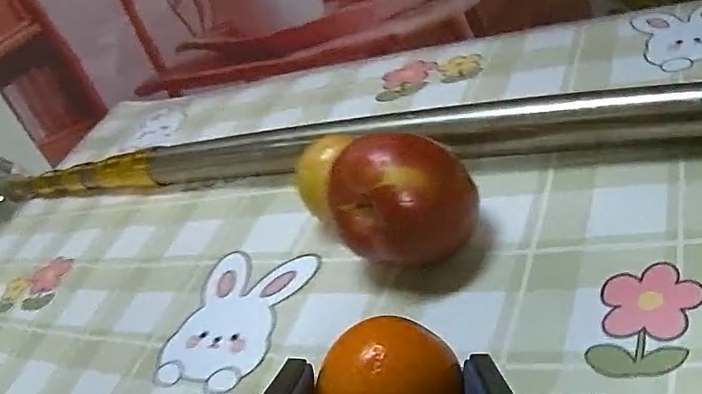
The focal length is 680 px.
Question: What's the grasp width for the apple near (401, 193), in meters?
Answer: It's about 0.070 meters across.

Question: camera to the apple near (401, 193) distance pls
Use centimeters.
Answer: I'd estimate 29.4 centimeters.

